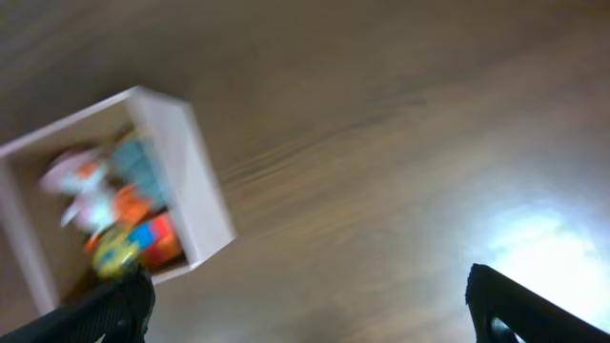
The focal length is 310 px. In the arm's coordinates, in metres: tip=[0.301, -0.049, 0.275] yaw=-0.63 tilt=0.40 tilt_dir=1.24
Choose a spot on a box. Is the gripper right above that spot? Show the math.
Box: pixel (48, 244)
Going straight down, the gripper lands at: (332, 189)
Gap right in the image ≈ -0.324 m
Gap up in the image ≈ -0.064 m
Image right, in the arm's axes = (cos(yaw), sin(yaw)) = (cos(-0.63), sin(-0.63)) = (0.808, -0.589)
Image up, in the arm's axes = (-sin(yaw), cos(yaw)) = (0.589, 0.808)
Move = gap right × image right + gap up × image up = -0.324 × (0.808, -0.589) + (-0.064) × (0.589, 0.808) = (-0.299, 0.139) m
Target = tip + move = (0.301, -0.049) + (-0.299, 0.139) = (0.002, 0.090) m
Distance to move = √((-0.299)² + 0.139²) = 0.330 m
Lined up (within 0.02 m)? 0.330 ≥ 0.02, so no
